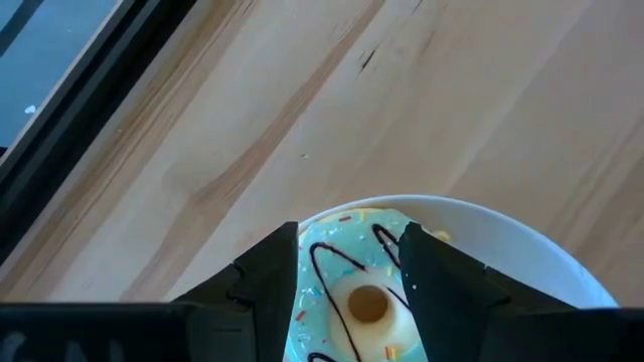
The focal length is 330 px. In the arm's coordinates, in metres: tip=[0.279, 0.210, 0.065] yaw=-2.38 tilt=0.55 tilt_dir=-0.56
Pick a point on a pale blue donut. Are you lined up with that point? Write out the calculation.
Pale blue donut: at (354, 301)
Spot straight below the gripper: (354, 241)
Error right in the image ≈ 0.000 m
Error up in the image ≈ -0.021 m
Image right, in the arm's axes = (cos(yaw), sin(yaw)) = (cos(-2.38), sin(-2.38)) = (-0.724, -0.690)
Image up, in the arm's axes = (-sin(yaw), cos(yaw)) = (0.690, -0.724)
Move = error right · image right + error up · image up = 0.000 · (-0.724, -0.690) + (-0.021) · (0.690, -0.724) = (-0.014, 0.015) m
New position = tip + move = (0.279, 0.210) + (-0.014, 0.015) = (0.265, 0.225) m
Length of the move = √((-0.014)² + 0.015²) = 0.021 m
Lined up (within 0.02 m)? 0.021 ≥ 0.02, so no
